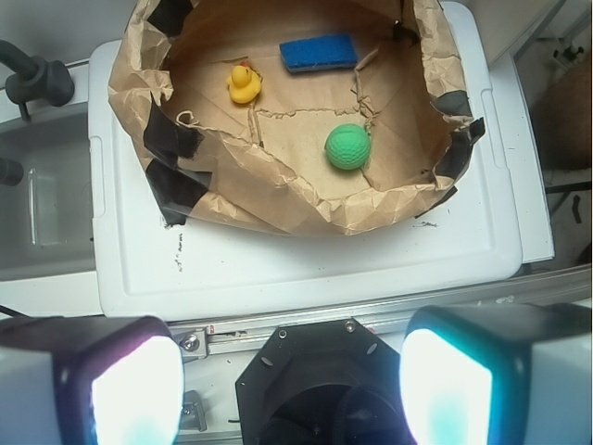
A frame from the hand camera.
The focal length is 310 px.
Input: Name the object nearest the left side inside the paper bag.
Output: A yellow rubber duck
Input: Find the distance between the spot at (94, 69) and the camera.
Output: around 12.3 in
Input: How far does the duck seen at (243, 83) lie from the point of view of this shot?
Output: around 11.2 in
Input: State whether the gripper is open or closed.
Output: The gripper is open, with a wide gap between its two glowing fingers.
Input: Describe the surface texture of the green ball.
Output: The green ball has a dimpled, bumpy surface.
